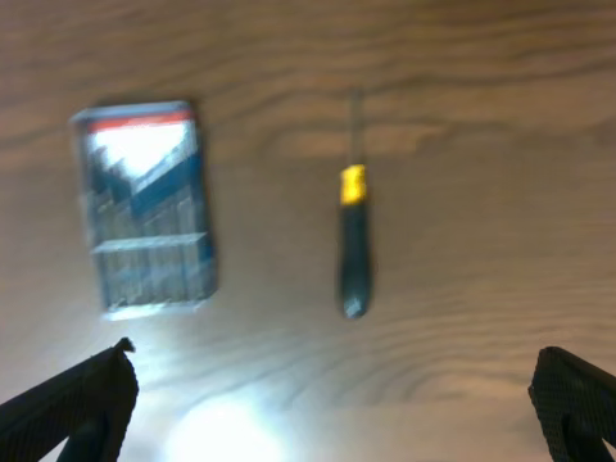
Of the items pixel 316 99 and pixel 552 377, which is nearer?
pixel 552 377

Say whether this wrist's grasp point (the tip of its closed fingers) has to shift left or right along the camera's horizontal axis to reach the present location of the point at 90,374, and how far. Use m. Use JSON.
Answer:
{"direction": "left", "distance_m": 0.048}

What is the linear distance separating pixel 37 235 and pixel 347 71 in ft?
0.772

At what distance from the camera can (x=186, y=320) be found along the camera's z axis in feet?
0.965

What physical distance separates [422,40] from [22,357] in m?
0.350

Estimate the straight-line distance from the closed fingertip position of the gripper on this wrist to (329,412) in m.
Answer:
0.229

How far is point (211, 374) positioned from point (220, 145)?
160 millimetres

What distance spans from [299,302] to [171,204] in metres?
0.109

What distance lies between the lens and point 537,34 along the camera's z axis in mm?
272

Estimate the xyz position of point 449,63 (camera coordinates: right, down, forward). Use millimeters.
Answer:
(96, -113, 275)

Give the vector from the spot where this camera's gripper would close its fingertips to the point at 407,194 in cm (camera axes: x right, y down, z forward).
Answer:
(6.4, -6.0, 18.9)

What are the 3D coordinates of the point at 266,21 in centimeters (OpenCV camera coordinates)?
(-2.7, -13.7, 27.2)

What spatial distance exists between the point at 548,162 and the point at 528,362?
0.479 feet

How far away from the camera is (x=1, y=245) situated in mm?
289

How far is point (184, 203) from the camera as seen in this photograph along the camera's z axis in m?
0.280

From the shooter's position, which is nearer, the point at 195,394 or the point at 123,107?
the point at 123,107

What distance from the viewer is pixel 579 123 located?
27.9cm

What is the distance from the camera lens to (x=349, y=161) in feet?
0.925

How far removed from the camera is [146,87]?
27.7cm

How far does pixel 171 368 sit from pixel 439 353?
0.628ft

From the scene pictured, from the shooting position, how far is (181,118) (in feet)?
0.903

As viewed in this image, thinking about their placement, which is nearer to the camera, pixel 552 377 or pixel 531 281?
pixel 552 377

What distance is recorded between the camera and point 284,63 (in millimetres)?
275

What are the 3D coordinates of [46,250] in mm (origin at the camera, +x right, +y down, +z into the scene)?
(-176, 13, 289)

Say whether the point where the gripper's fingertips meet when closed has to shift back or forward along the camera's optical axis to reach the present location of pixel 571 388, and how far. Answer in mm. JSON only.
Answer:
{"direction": "back", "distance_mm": 19}
